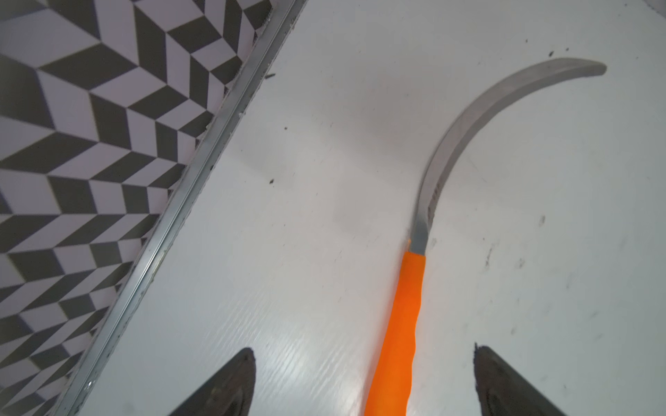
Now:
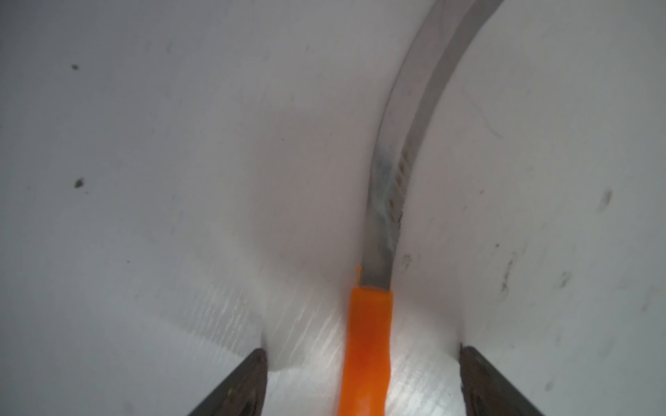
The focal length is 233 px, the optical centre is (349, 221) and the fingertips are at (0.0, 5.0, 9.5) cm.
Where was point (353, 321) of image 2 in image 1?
[402, 269]
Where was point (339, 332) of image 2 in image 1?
[391, 279]
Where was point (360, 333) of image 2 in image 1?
[407, 274]
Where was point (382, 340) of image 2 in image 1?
[418, 281]
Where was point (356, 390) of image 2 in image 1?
[402, 310]
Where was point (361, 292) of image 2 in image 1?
[408, 254]
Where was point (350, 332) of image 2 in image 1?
[400, 276]
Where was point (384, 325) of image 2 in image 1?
[420, 273]
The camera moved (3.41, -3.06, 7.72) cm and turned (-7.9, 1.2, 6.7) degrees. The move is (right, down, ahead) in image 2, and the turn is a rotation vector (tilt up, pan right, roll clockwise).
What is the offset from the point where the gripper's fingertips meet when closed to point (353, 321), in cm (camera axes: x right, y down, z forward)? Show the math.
Same point in image 1: (402, 269)
Lens distortion: small
Without the rotation = (402, 269) rotated by (7.9, -1.2, -6.7) degrees = (399, 230)
Parallax in y = 230 - 321 = -91 px
Pixels from centre = 230 - 221 = 9 px
Depth = (focal length · move down - pixels from centre · move ahead) / parallax = (233 · (-3.06) - 9 · 7.72) / (-91) = (-712.98 - 69.48) / (-91) = -782.46 / (-91) = 8.6 cm
Right of the camera ≈ 0.1 cm
Down from the camera ≈ 3.4 cm
Offset = (right, down, depth) - fingertips = (0.1, 3.4, 8.6) - (0.0, 5.0, 9.5) = (0.1, -1.6, -0.9) cm
Is that point where the fingertips would close? no
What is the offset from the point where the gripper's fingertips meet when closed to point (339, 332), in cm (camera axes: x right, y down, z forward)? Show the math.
Same point in image 1: (391, 279)
Lens distortion: small
Without the rotation = (391, 279) rotated by (7.9, -1.2, -6.7) degrees = (390, 241)
Parallax in y = 241 - 332 = -91 px
Pixels from centre = 241 - 221 = 20 px
Depth = (focal length · move down - pixels from centre · move ahead) / parallax = (233 · (-3.06) - 20 · 7.72) / (-91) = (-712.98 - 154.4) / (-91) = -867.38 / (-91) = 9.5 cm
Right of the camera ≈ -0.4 cm
Down from the camera ≈ 4.3 cm
Offset = (right, down, depth) - fingertips = (-0.4, 4.3, 9.5) - (0.0, 5.0, 9.5) = (-0.4, -0.7, 0.0) cm
Is that point where the fingertips would close? yes
